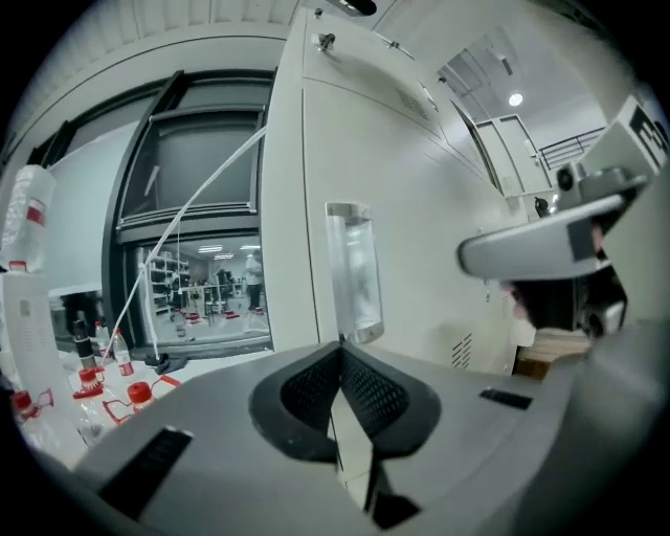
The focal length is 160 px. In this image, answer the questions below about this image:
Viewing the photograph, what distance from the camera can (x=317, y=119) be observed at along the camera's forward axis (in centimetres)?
13.1

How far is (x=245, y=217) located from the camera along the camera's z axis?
28.67 inches

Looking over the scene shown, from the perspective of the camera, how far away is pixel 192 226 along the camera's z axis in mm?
624

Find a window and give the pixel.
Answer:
(188, 251)

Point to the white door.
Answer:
(419, 208)

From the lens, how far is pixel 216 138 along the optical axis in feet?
2.327
